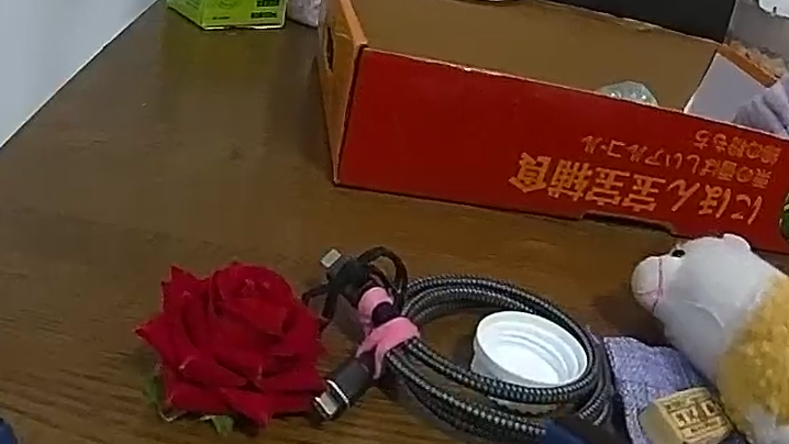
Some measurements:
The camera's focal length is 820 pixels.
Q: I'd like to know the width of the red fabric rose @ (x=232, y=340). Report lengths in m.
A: Around 0.050 metres.
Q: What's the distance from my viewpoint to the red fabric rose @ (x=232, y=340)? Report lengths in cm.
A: Around 23.8 centimetres.
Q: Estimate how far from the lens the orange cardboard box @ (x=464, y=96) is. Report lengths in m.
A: Around 0.371 metres.
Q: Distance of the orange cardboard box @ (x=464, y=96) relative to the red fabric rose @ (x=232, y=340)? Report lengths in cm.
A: Around 19.0 centimetres.
